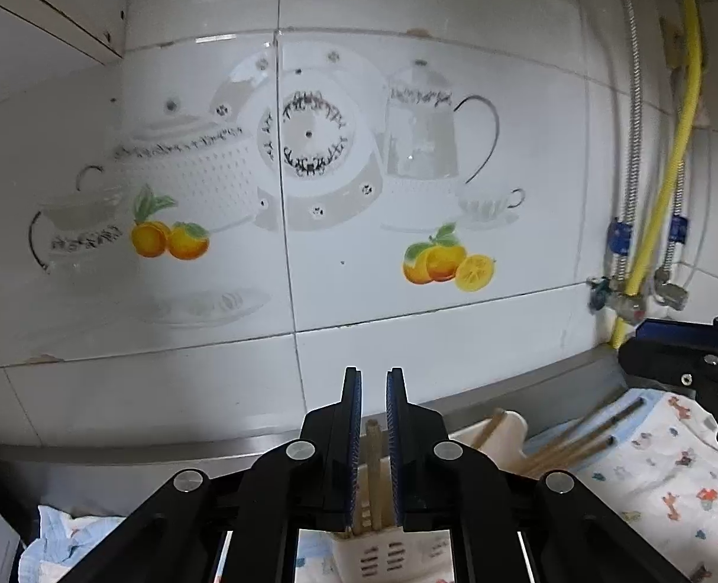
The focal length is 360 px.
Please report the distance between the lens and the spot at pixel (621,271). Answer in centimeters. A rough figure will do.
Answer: ~37 cm
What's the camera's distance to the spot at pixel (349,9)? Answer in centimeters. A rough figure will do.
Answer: ~23 cm
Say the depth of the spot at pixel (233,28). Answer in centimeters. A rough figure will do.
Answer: ~21 cm
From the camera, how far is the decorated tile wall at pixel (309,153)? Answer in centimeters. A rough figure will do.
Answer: ~26 cm
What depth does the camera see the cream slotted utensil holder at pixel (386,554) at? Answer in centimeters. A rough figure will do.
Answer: ~23 cm
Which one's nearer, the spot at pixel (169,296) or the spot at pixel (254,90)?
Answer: the spot at pixel (254,90)
